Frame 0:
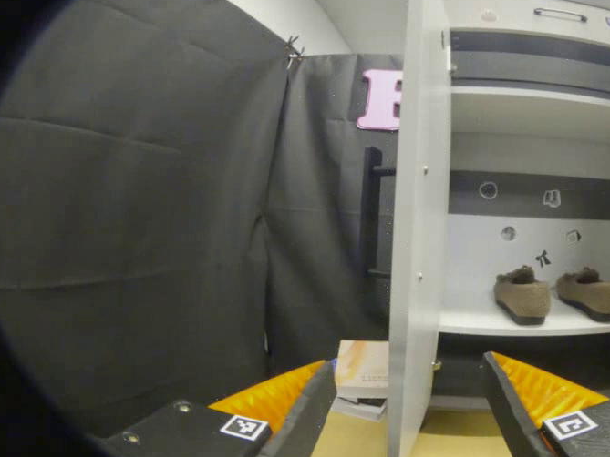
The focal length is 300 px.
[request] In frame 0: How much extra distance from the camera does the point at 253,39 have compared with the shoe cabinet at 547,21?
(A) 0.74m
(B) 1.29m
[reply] A
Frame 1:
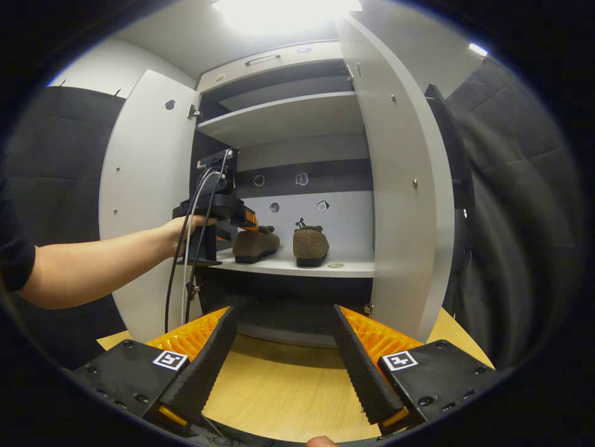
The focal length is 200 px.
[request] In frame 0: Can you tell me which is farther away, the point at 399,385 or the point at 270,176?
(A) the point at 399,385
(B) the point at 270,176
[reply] B
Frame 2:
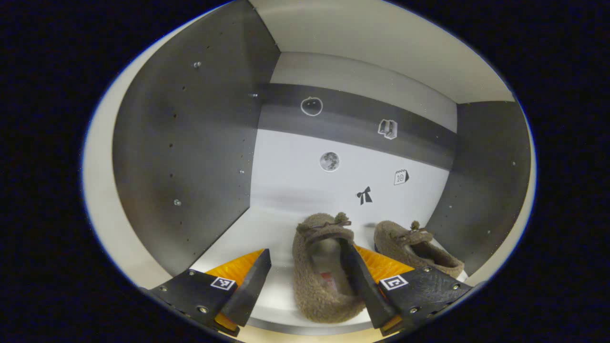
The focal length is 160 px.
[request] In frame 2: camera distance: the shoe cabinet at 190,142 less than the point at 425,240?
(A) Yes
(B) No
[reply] A
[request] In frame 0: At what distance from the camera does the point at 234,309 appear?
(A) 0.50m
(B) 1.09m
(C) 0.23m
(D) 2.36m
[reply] B
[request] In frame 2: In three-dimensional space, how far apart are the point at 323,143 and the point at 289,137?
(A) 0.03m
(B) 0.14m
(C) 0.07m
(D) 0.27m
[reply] C
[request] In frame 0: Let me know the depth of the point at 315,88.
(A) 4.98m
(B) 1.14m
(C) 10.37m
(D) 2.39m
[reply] B
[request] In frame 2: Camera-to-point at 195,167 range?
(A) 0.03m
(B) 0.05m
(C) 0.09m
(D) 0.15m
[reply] D
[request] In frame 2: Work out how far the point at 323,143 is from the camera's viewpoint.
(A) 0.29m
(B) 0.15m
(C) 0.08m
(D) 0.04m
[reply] A
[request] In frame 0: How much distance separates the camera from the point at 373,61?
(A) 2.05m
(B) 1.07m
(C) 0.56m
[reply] B
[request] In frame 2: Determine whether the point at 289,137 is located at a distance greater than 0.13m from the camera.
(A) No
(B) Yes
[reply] B
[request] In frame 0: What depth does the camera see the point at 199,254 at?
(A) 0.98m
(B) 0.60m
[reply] A
